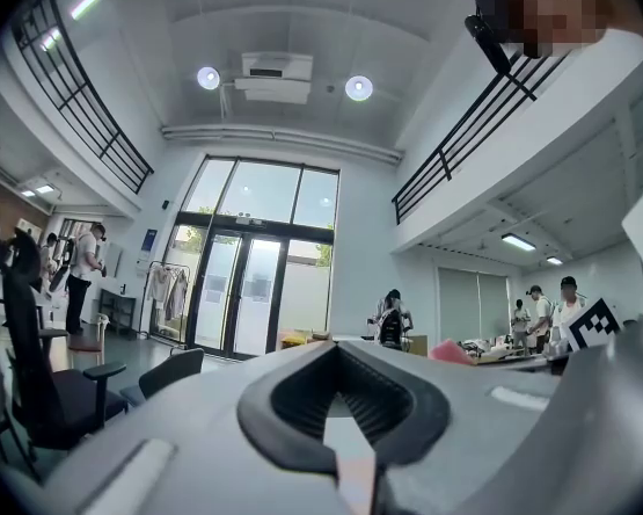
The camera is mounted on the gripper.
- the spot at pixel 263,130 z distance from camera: 318 cm.
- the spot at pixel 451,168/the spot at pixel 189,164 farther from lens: The spot at pixel 189,164.
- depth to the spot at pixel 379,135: 373 cm.
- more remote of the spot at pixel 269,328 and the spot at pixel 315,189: The spot at pixel 315,189.
